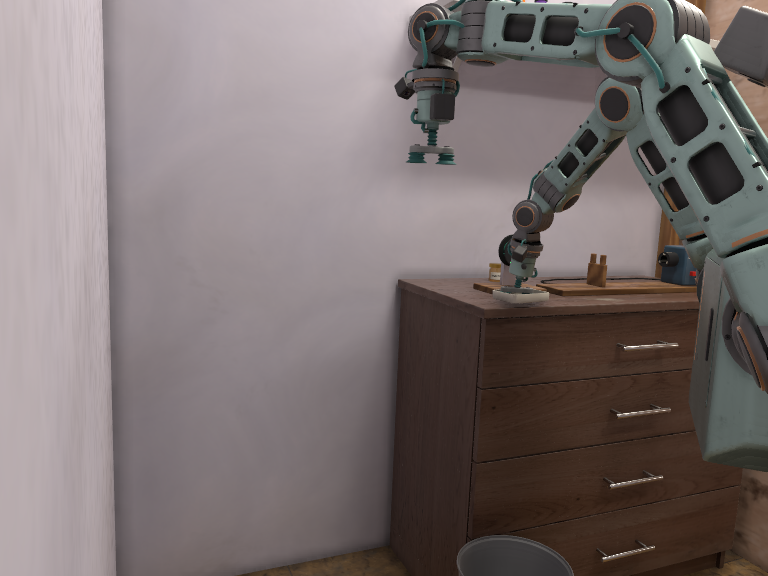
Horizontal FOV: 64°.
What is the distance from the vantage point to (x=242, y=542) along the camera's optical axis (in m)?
1.657

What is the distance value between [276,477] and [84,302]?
123.8cm

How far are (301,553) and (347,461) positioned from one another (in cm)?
28.5

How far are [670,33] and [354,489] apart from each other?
145.7 cm

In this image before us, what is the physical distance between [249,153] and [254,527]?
0.985 meters

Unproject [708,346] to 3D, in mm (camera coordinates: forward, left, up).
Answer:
(775, -407, -73)

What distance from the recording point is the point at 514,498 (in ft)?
4.680

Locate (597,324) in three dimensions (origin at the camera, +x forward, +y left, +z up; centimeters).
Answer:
(144.3, -49.8, -8.5)

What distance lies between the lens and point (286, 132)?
1536mm

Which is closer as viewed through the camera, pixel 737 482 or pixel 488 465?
pixel 488 465

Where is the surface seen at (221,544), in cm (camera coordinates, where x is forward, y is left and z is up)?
(163.5, 43.0, -67.8)

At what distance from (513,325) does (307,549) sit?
905 mm

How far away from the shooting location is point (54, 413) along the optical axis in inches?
11.54

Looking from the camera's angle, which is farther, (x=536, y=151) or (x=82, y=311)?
(x=536, y=151)

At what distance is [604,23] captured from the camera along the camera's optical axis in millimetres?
683

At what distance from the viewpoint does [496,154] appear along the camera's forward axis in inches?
69.93

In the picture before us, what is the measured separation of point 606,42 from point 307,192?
3.292 ft

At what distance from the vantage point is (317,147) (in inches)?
61.88

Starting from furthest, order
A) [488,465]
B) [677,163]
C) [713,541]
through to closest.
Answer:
[713,541] > [488,465] > [677,163]

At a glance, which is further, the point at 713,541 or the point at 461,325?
the point at 713,541

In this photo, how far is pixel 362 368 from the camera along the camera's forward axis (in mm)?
1715

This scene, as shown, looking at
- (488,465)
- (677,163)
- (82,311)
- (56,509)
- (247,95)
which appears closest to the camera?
(56,509)

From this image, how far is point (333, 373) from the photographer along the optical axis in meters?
1.684
